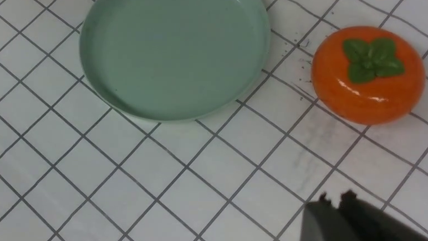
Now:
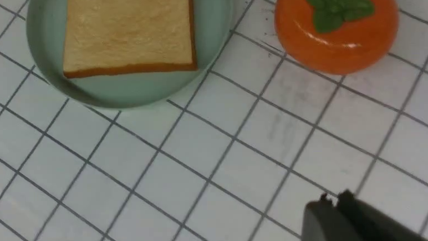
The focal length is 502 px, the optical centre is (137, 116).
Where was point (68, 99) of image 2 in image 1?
[110, 109]
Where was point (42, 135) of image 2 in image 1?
[81, 137]
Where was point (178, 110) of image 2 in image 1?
[209, 134]
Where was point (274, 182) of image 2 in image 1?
[290, 212]
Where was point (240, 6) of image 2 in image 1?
[279, 53]
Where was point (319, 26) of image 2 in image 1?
[352, 77]
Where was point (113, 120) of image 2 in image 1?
[148, 133]
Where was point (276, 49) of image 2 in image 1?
[309, 94]
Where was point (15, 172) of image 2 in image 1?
[51, 166]
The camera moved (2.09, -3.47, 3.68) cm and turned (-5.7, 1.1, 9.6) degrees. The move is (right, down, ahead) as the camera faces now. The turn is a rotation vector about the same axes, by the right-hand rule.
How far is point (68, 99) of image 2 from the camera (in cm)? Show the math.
Same point in image 1: (110, 109)
Lens distortion: small
With the camera's turn undone = (110, 109) rotated by (5.7, -1.1, -9.6) degrees = (95, 64)
Shift in y = 64 - 99 = -35 px
Pixels from centre = 64 - 116 = -52 px
Depth = (focal length * move down - pixels from centre * move ahead) / shift = (502 * (-3.47) - (-52) * 3.68) / (-35) = (-1741.94 - (-191.36)) / (-35) = -1550.58 / (-35) = 44.3 cm
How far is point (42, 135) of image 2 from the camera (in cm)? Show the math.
Same point in image 1: (81, 137)
Lens distortion: small
With the camera's turn undone = (81, 137) rotated by (5.7, -1.1, -9.6) degrees = (71, 97)
Shift in y = 97 - 135 = -38 px
Pixels from centre = 97 - 116 = -19 px
Depth = (focal length * move down - pixels from centre * move ahead) / shift = (502 * (-3.47) - (-19) * 3.68) / (-38) = (-1741.94 - (-69.92)) / (-38) = -1672.02 / (-38) = 44.0 cm
